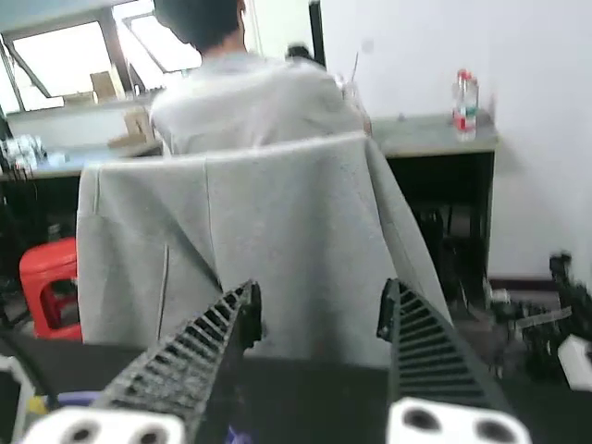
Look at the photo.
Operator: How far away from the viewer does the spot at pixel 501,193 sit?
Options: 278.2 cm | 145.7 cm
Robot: 145.7 cm
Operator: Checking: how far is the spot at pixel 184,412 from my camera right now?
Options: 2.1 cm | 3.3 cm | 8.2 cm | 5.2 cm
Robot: 8.2 cm
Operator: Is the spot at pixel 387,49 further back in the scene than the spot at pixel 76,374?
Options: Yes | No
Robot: Yes
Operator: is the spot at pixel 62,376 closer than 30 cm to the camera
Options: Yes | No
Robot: No
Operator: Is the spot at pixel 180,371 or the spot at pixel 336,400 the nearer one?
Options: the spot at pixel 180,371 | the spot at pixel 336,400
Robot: the spot at pixel 180,371
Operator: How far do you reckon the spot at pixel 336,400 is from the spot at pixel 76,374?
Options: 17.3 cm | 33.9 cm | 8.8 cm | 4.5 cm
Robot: 33.9 cm
